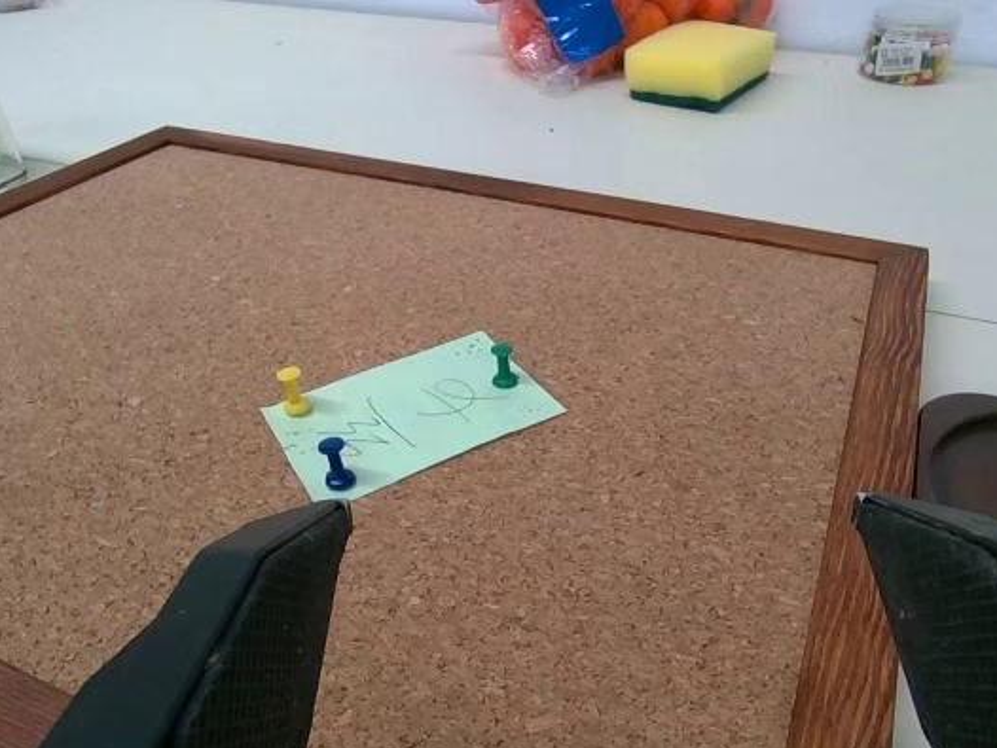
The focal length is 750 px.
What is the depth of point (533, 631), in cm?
15.7
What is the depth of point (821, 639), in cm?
15.5
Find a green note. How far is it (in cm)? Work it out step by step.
Pixel: (416, 415)
Edge pixels: (288, 461), (526, 374)
Size in the image = sqrt((526 - 288)^2 + (461 - 374)^2) = 253 px
Real size: about 7.4 cm
Distance = focal length * real size / size in the image = 750 * 7.4 / 253 = 21.9 cm
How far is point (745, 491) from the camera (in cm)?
18.9
